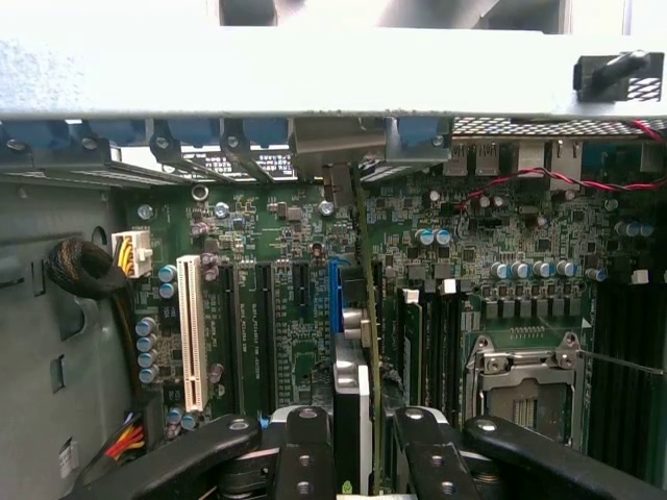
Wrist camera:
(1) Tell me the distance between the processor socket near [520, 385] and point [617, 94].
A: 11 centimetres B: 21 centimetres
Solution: B
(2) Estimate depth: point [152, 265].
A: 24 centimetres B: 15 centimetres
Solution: A
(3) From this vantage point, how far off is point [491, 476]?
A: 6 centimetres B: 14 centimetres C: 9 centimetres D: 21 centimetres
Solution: C
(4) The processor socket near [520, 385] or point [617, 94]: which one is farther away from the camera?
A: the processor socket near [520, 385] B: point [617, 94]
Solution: A
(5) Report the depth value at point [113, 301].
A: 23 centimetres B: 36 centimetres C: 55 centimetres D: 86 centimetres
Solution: A
